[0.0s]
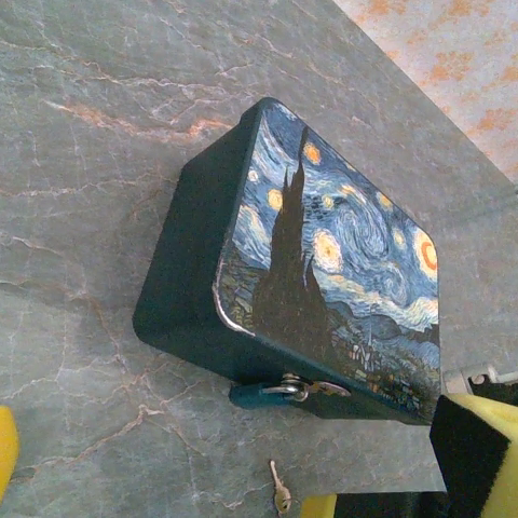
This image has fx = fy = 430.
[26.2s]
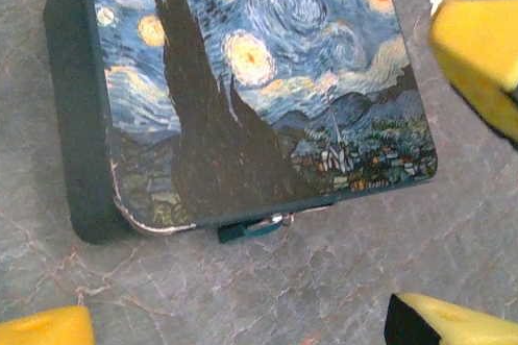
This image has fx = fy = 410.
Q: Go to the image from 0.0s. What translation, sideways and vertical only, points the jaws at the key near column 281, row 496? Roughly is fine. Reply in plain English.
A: That's 1 inch to the right and 6 inches down.
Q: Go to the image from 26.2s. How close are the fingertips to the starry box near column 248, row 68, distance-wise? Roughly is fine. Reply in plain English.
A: About 4 inches straight-line.
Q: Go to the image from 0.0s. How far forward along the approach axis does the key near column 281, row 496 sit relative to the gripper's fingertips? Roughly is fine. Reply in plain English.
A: Something like 4 inches.
